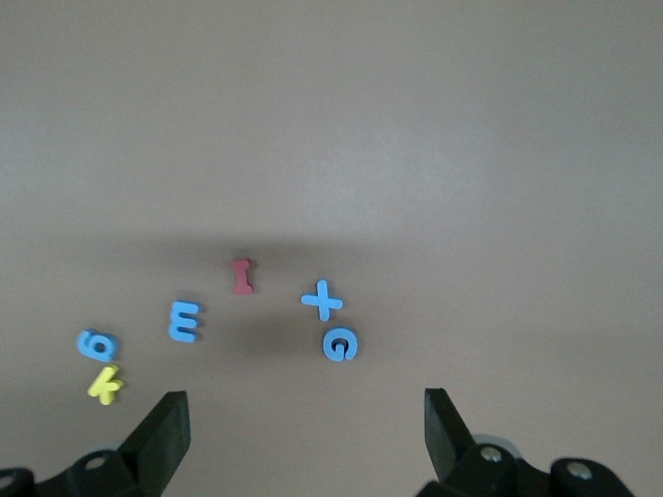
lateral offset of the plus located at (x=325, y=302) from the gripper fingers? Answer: Right: 0.2 inches
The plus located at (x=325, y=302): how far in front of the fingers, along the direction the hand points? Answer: 7.9 inches
